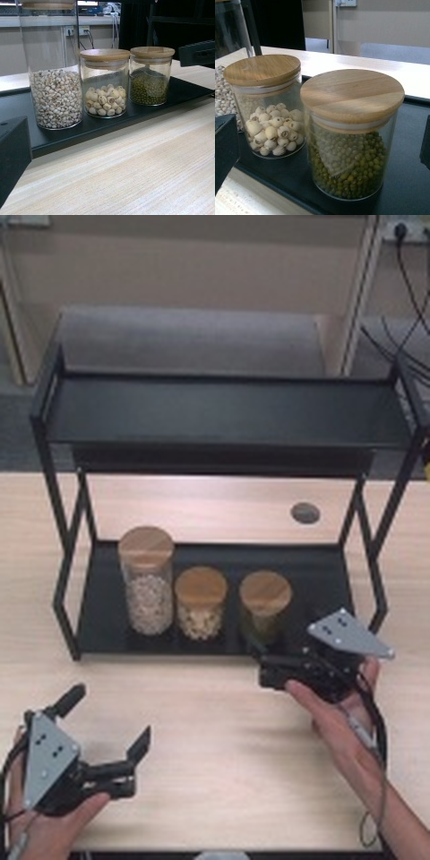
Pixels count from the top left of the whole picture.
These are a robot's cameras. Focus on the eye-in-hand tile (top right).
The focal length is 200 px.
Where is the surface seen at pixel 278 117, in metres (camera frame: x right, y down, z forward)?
(-0.048, 0.011, 0.214)

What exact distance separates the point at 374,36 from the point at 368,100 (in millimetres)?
1847

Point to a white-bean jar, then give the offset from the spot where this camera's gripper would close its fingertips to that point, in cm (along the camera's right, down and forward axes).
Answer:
(267, 108), offset (-6.0, -0.6, 8.8)

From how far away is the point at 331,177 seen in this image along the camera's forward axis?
17.5 cm

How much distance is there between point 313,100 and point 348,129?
35 millimetres

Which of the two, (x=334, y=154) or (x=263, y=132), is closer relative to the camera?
(x=334, y=154)

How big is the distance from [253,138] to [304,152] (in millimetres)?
64

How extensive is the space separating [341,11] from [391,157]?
1841 millimetres

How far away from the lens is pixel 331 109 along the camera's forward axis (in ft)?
0.469

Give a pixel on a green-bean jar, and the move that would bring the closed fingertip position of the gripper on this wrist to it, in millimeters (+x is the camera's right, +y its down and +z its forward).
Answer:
(349,138), offset (18, 17, 35)

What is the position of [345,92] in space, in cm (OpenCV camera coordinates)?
(1.9, -1.2, 16.4)

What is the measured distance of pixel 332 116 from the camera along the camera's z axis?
14.0 centimetres

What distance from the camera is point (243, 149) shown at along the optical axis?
25.1cm

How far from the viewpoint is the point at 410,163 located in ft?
0.739

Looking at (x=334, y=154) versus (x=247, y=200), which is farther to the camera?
(x=247, y=200)

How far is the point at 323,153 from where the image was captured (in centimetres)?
16.4

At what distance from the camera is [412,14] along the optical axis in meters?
1.610

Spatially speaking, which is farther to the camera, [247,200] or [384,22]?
[384,22]

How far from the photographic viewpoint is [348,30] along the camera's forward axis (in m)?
1.887
